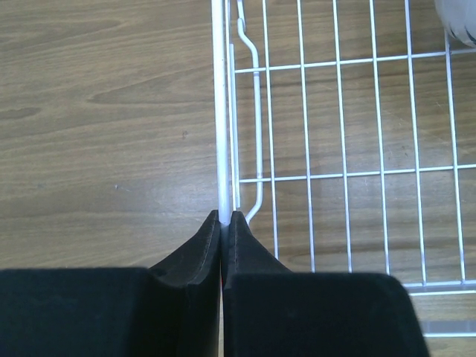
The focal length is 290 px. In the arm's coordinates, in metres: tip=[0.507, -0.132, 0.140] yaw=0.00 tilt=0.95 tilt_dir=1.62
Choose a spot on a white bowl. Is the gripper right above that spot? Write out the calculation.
White bowl: pixel (463, 18)
Where the gripper would land: (242, 212)
Offset right in the image ≈ 0.145 m
Offset up in the image ≈ 0.122 m
Image right, in the arm's axes = (cos(yaw), sin(yaw)) = (cos(0.00), sin(0.00)) = (1.000, 0.000)
Image up, in the arm's axes = (-sin(yaw), cos(yaw)) = (0.000, 1.000)
Move = offset right · image right + offset up · image up = 0.145 · (1.000, 0.000) + 0.122 · (0.000, 1.000) = (0.145, 0.122) m
New position = tip + move = (0.507, -0.132) + (0.145, 0.122) = (0.652, -0.010) m
Length of the move = √(0.145² + 0.122²) = 0.189 m
Lined up (within 0.02 m)? 0.189 ≥ 0.02, so no
